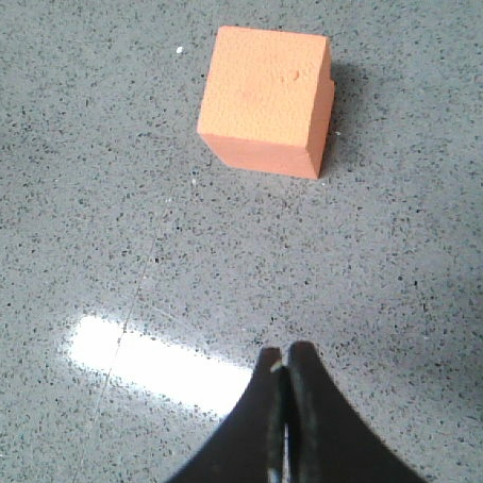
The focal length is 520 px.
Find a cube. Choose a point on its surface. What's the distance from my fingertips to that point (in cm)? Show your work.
Where the fingertips would meet: pixel (298, 386), depth ≈ 11.7 cm
Cube: pixel (270, 87), depth ≈ 27.2 cm
Forward = object depth − fingertip depth = 27.2 − 11.7 = 15.5 cm
Right of the fingertips ≈ -1.0 cm
Down from the fingertips ≈ -11.2 cm
Straight-line distance = √(forward² + right² + down²) = √(15.5² + (-1.0)² + (-11.2)²) = 19.1 cm
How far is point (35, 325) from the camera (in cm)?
33.8
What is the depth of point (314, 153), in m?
0.29
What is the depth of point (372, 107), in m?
0.33
